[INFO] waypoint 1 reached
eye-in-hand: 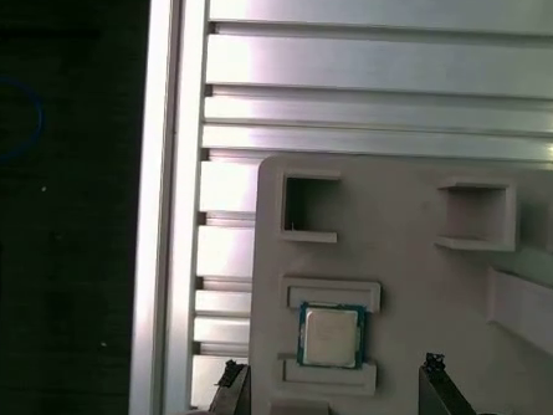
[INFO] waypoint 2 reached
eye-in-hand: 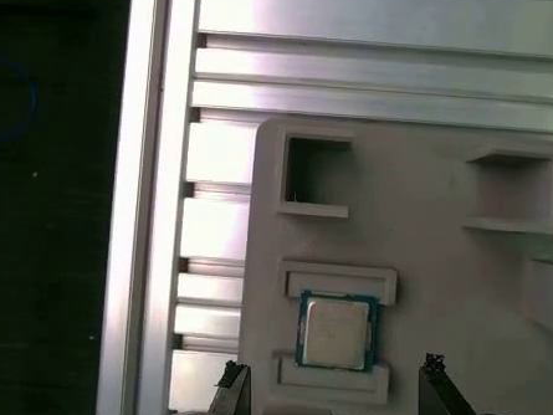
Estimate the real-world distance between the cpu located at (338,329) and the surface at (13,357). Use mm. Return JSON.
{"estimate_mm": 1157}
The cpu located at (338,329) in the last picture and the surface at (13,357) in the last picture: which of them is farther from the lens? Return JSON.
{"estimate": "surface at (13,357) in the last picture"}
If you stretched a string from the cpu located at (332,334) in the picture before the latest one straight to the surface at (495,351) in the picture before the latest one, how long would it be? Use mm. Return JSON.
{"estimate_mm": 101}
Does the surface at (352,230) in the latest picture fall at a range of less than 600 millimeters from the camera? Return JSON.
{"estimate": true}
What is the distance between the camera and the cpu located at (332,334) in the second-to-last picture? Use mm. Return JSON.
{"estimate_mm": 284}
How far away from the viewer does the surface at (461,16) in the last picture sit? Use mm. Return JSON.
{"estimate_mm": 253}
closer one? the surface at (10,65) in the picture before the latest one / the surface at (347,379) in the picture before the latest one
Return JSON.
{"estimate": "surface at (347,379) in the picture before the latest one"}
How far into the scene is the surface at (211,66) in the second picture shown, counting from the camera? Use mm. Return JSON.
{"estimate_mm": 263}
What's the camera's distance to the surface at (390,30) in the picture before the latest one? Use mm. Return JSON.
{"estimate_mm": 300}
